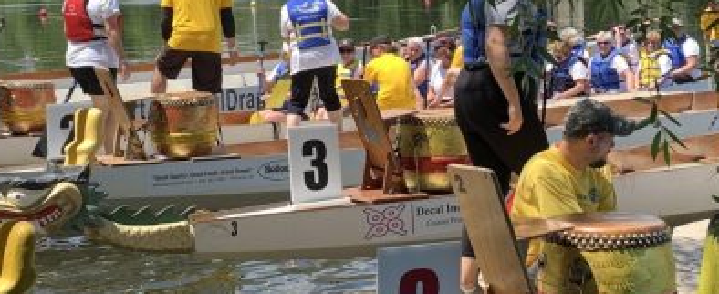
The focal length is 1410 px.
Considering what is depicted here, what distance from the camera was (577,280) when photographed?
16.5ft

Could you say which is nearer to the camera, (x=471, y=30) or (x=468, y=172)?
(x=468, y=172)

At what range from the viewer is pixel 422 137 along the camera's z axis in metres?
9.09

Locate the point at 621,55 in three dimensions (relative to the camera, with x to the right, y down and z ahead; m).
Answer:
(3.07, -1.07, 16.43)

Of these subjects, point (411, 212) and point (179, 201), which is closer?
point (411, 212)

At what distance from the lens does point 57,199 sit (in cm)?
597

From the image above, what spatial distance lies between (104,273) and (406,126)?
226cm

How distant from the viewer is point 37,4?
73973mm

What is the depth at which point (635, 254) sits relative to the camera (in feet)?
16.3

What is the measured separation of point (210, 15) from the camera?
478 inches

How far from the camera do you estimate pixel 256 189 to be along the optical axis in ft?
37.9

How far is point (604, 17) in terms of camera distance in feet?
14.6

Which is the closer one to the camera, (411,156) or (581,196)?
(581,196)

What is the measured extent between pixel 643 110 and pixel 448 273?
383 inches

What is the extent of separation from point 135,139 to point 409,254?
6.80 metres

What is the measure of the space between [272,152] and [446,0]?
6.84 meters

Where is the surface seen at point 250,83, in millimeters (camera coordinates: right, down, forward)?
(-1469, -869, 19179)

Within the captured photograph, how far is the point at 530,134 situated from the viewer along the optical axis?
270 inches

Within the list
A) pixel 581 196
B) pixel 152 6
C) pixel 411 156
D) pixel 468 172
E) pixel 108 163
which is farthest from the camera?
pixel 152 6

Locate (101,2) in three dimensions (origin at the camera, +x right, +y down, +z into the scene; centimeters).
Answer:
(-205, -115, 1123)

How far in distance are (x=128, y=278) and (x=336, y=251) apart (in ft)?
4.56

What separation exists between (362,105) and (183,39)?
3.93 m

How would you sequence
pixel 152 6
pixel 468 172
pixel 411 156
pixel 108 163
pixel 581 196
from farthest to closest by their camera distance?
pixel 152 6
pixel 108 163
pixel 411 156
pixel 581 196
pixel 468 172
